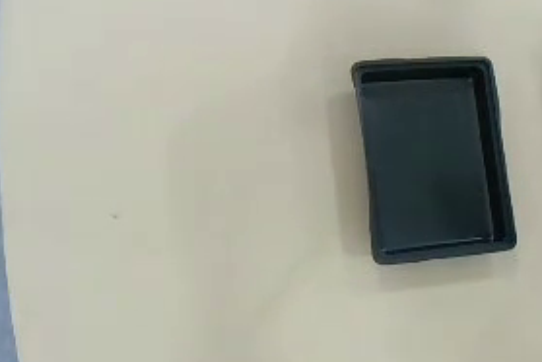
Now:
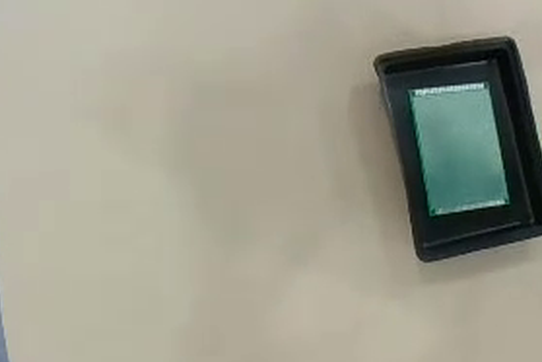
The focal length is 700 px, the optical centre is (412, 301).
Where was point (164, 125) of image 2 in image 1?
[168, 140]
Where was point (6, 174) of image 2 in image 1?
[16, 187]
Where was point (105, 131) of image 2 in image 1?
[112, 146]
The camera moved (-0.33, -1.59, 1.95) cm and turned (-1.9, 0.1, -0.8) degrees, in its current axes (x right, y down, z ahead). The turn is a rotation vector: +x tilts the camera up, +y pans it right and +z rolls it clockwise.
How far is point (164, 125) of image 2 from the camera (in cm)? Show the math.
Same point in image 1: (168, 140)
Lens distortion: too large to triangulate
Estimated depth ≈ 58.6 cm
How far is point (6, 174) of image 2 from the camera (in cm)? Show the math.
Same point in image 1: (16, 187)
Lens distortion: too large to triangulate
Estimated depth ≈ 55.5 cm
